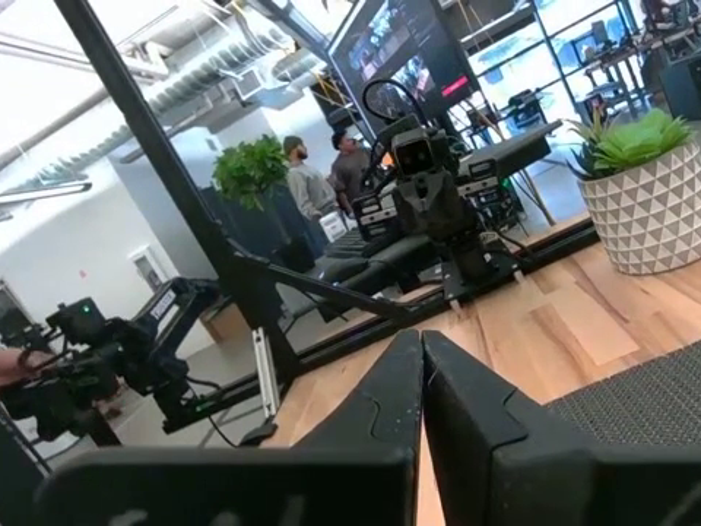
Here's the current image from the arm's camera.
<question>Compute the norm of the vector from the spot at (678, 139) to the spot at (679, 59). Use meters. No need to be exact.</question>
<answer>4.92 m.</answer>
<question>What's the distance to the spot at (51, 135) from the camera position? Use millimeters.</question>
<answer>4782 mm.</answer>
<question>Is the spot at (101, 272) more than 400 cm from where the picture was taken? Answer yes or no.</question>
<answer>Yes.</answer>
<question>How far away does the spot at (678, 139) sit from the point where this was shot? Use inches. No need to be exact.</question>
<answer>19 in.</answer>
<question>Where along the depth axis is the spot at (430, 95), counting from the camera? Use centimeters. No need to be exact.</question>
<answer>117 cm.</answer>
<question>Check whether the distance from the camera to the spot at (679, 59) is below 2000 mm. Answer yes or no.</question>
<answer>No.</answer>
